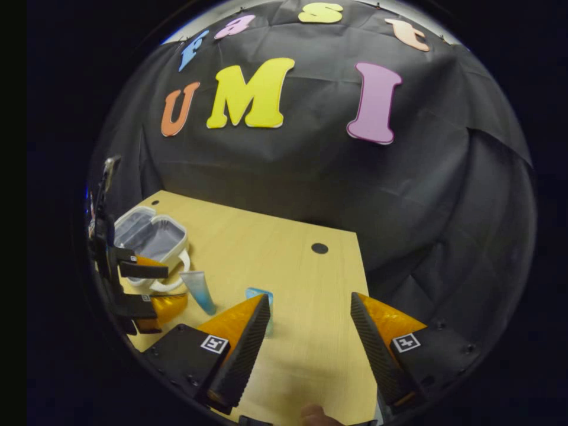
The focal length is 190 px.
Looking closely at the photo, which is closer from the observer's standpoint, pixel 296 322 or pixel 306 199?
pixel 296 322

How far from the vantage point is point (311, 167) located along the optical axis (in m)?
0.64

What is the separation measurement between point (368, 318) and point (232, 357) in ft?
0.26

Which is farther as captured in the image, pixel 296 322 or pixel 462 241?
pixel 462 241

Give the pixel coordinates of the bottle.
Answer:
[270, 300]

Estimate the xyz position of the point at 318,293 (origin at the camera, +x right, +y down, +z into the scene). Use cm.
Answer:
(8.0, 22.0, 43.0)

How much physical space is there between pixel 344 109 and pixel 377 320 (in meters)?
0.65

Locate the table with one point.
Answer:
[310,284]

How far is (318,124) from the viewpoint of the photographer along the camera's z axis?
56.8 cm

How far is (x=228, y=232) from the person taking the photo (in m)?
0.63

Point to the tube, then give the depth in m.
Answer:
[199,291], 0.285 m

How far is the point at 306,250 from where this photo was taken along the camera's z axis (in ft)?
1.92

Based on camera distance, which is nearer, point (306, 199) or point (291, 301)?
point (291, 301)

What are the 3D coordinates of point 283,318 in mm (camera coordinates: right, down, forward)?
(-7, 250, 357)

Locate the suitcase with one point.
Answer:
(151, 236)

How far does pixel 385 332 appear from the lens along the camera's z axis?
7.4 centimetres

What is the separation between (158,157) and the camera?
68.8 centimetres

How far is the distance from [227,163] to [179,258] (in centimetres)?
43.6

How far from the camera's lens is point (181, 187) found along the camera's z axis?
2.572ft

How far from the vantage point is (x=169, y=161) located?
70.8cm

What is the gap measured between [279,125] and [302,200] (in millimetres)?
318
